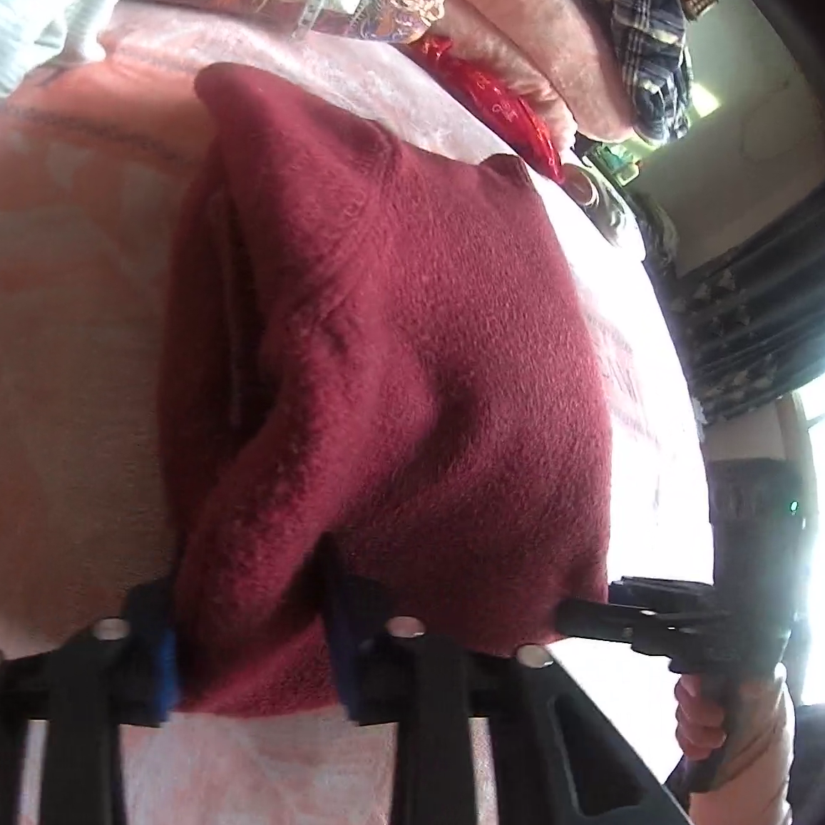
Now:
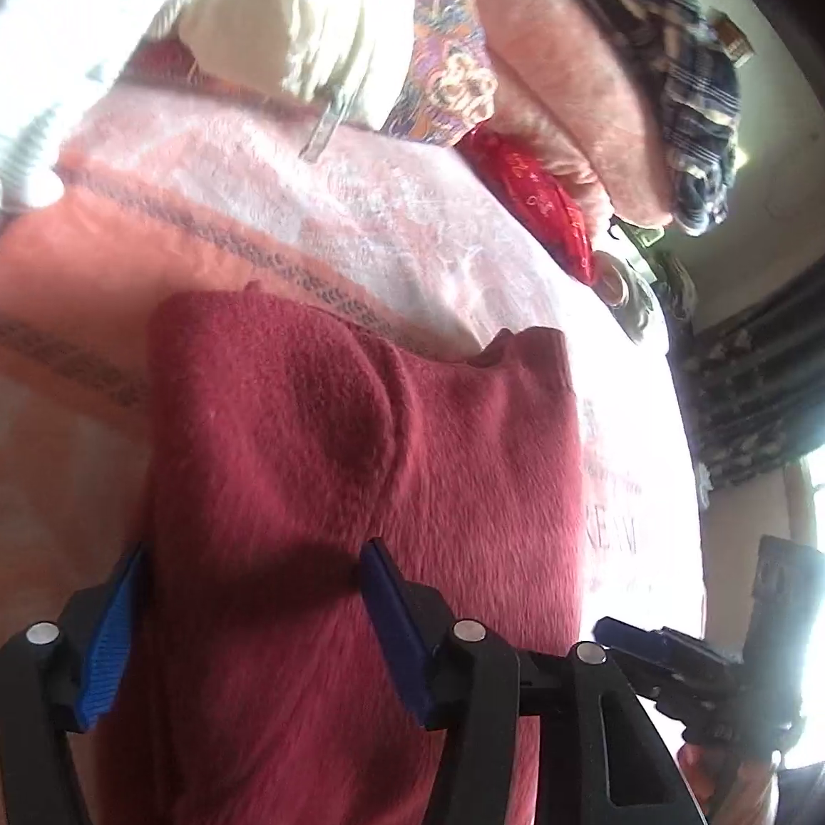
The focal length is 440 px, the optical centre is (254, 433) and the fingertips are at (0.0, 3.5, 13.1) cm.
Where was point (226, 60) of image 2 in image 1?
out of view
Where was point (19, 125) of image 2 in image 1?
out of view
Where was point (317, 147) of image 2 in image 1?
[303, 34]
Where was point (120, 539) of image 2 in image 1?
[167, 235]
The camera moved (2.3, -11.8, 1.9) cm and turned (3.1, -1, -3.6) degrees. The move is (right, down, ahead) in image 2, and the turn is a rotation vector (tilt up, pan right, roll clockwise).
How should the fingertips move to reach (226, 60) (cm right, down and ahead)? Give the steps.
In image 1: out of view, so can't triangulate
Depth by eye ≈ 16.5 cm
Right of the camera ≈ -1.5 cm
Down from the camera ≈ -19.3 cm
From the fingertips = (right, down, depth) − fingertips = (-1.5, -19.3, 16.5) − (0.0, 3.5, 13.1) = (-1.5, -22.8, 3.4) cm
Between the fingers? no
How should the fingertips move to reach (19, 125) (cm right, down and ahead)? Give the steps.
In image 1: out of view, so can't triangulate
Depth by eye ≈ 12.5 cm
Right of the camera ≈ -9.5 cm
Down from the camera ≈ -12.4 cm
From the fingertips = (right, down, depth) − fingertips = (-9.5, -12.4, 12.5) − (0.0, 3.5, 13.1) = (-9.5, -15.9, -0.6) cm
Between the fingers? no
